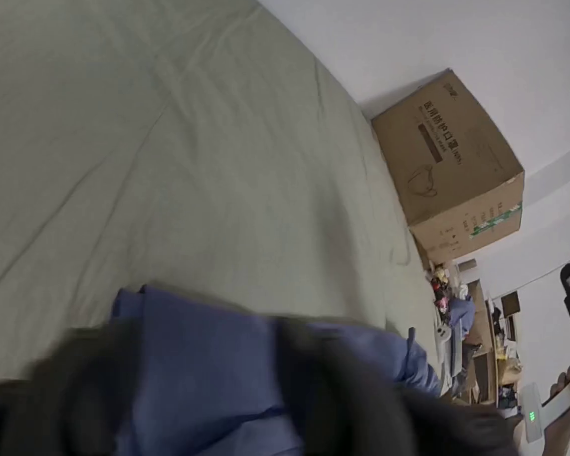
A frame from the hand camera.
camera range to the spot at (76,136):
156 mm
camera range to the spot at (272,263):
287 mm
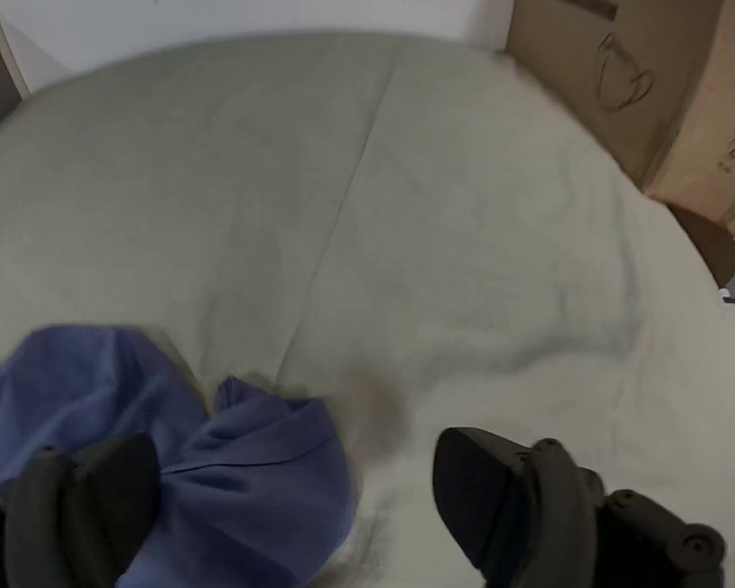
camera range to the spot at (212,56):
494 mm
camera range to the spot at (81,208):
229 mm
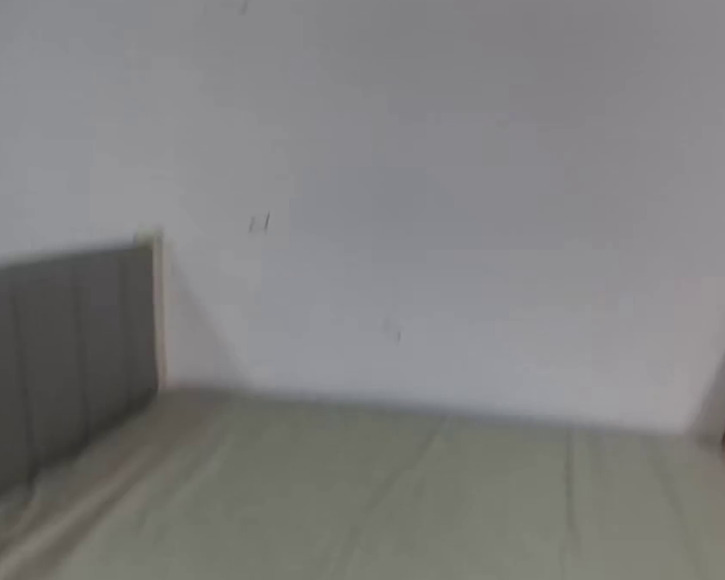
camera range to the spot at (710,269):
1012 mm
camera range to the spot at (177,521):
597 mm
